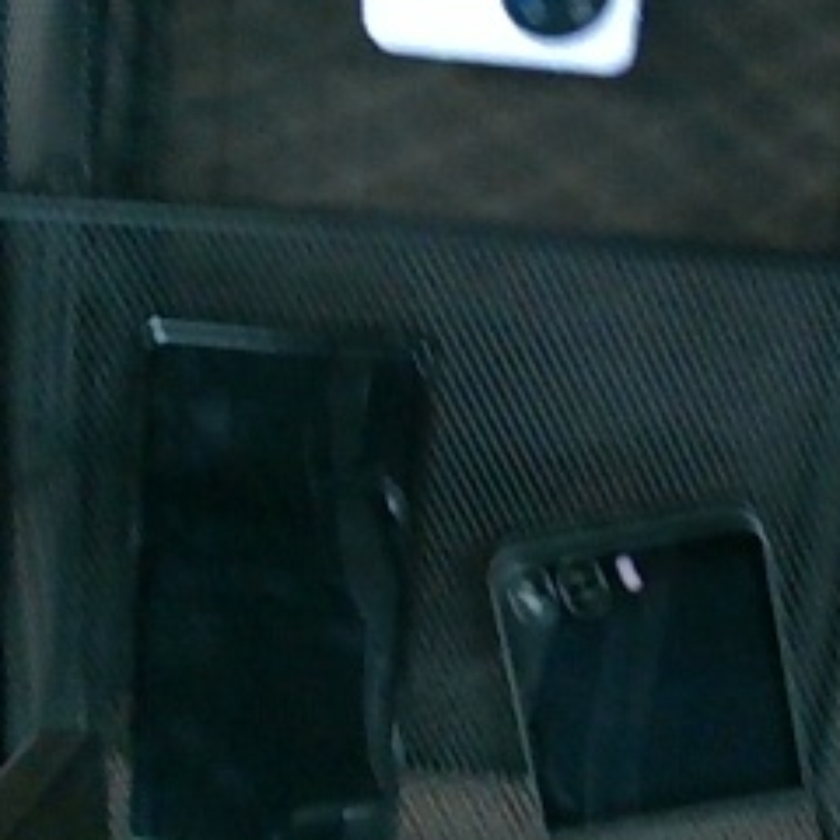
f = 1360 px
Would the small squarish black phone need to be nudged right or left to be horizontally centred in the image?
left

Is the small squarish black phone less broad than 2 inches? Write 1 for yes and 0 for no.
0

